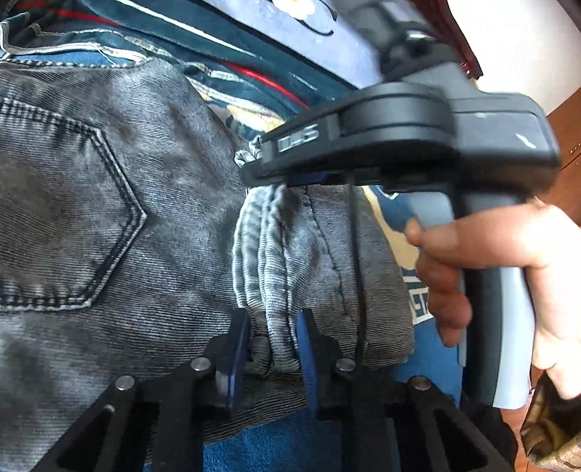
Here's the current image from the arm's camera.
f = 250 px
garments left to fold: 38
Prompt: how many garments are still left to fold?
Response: there are 38 garments left to fold.

Prompt: Camera-to-pants at x=275, y=255 range? Roughly is fine. Answer in a sentence.
Response: It's 6 in away.

Prompt: How far away from the viewer does pixel x=244, y=160 sit? Roughly is fine. Answer in a sentence.
Response: I'd say 7 in.

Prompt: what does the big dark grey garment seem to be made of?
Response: denim

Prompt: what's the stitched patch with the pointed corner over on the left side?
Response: it's a pocket sewn onto the garment.

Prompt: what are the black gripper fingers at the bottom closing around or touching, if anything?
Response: they look to be around a folded, seamed bit of the dark grey fabric.

